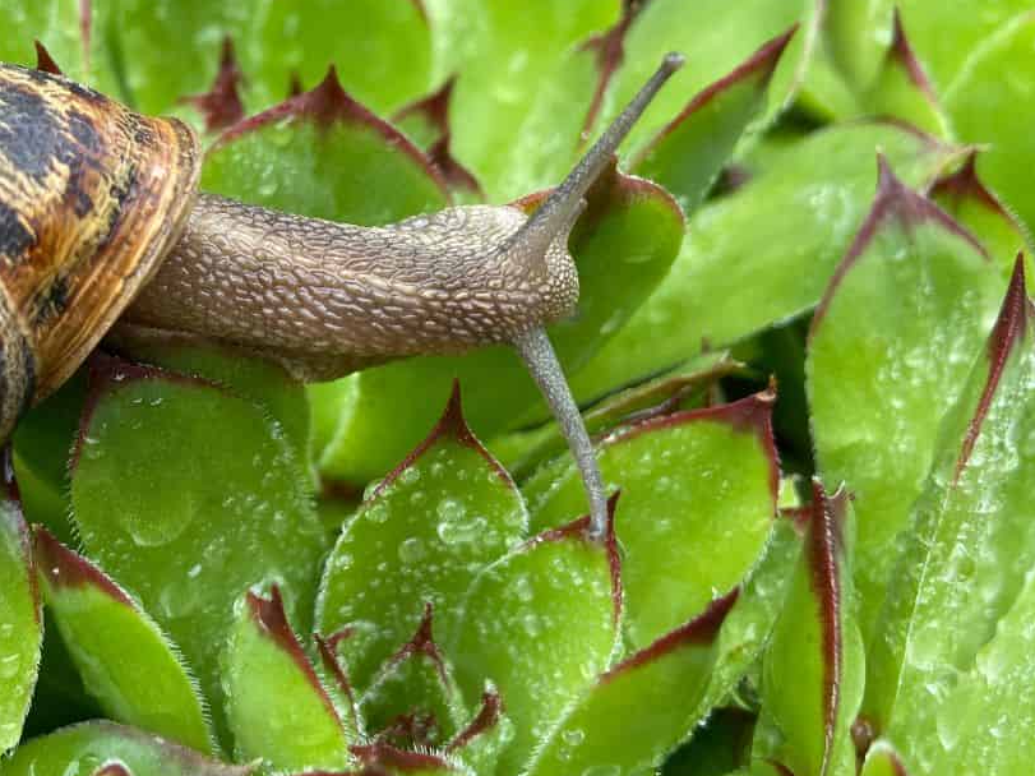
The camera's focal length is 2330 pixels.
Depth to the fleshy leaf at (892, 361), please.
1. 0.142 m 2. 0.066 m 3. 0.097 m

1

